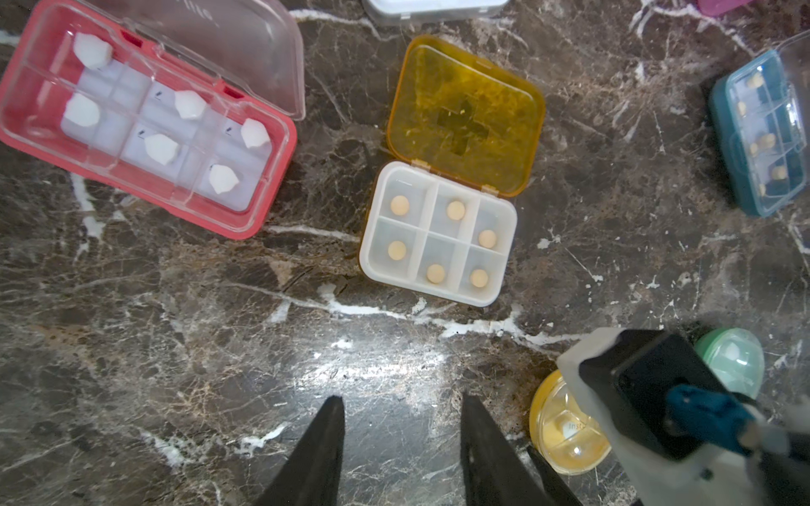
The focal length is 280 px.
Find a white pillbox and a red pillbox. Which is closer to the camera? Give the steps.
White pillbox: pixel (438, 232), depth ≈ 19.0 cm
Red pillbox: pixel (145, 122), depth ≈ 14.2 cm
Compare the depths: 14.2 < 19.0
Closer to the camera: red pillbox
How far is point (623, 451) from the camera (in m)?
0.110
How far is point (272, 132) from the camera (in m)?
0.151
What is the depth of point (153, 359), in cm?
15.4
